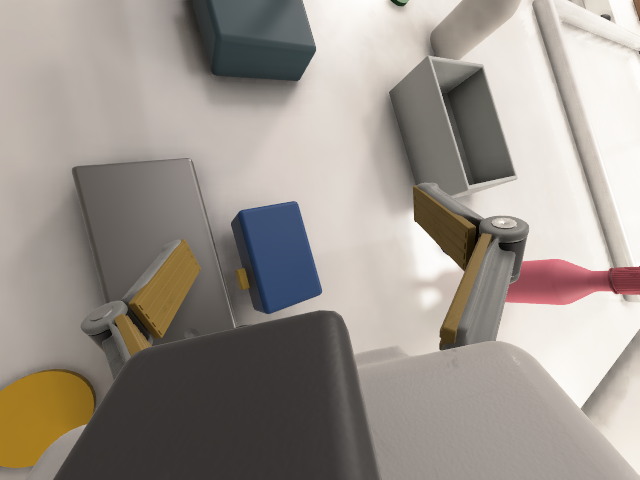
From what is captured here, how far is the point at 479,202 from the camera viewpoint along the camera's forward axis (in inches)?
17.35

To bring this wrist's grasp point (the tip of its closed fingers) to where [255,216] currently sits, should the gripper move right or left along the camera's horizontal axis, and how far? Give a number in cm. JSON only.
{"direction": "left", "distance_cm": 3.6}

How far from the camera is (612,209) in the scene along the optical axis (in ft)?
2.058

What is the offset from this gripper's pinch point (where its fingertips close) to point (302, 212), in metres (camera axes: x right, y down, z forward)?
(-0.007, -0.023, 0.118)

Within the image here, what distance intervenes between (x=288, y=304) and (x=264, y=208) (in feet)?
0.246

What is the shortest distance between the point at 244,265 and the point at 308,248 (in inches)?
2.11

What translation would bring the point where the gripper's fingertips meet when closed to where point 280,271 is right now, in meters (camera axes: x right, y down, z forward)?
(-0.018, 0.031, 0.029)

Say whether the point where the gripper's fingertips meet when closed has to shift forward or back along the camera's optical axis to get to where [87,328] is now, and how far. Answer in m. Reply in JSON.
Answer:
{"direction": "back", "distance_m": 0.064}

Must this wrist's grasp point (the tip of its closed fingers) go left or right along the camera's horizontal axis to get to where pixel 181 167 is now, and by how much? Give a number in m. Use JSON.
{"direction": "left", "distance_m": 0.102}

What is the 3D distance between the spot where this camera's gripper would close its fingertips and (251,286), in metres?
0.073

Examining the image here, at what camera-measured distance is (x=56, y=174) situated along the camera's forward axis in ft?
0.662

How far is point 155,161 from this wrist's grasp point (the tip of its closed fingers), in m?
0.136

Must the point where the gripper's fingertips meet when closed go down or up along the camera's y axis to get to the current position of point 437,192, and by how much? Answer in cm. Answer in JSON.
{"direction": "up", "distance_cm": 1.9}

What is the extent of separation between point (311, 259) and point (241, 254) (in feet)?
0.187

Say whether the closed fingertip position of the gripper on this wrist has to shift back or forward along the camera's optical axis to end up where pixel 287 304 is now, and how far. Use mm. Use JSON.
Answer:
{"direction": "forward", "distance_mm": 28}

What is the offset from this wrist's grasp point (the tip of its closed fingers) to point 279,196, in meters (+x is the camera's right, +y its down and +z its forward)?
(-0.031, -0.039, 0.109)

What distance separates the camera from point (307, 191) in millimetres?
297

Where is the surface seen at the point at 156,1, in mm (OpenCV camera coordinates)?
(-156, -227, 255)

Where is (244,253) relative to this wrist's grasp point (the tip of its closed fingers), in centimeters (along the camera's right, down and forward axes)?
(-4.7, 1.8, 3.4)

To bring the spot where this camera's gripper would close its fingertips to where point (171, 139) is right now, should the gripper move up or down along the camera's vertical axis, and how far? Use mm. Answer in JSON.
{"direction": "up", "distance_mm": 84}
